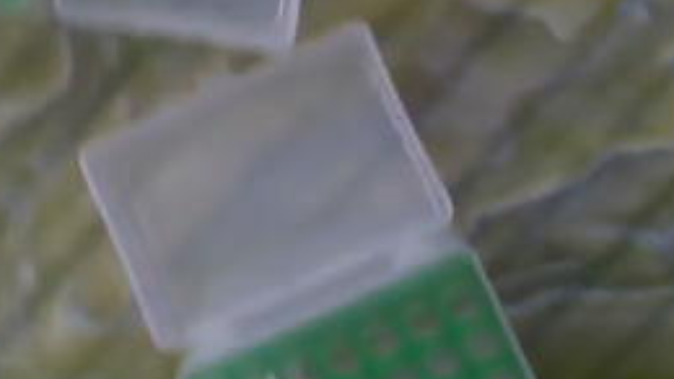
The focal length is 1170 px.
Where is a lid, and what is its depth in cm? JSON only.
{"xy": [263, 188], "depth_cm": 56.7}
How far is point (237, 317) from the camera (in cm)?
46.8
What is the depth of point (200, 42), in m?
0.554
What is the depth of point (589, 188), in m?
0.574
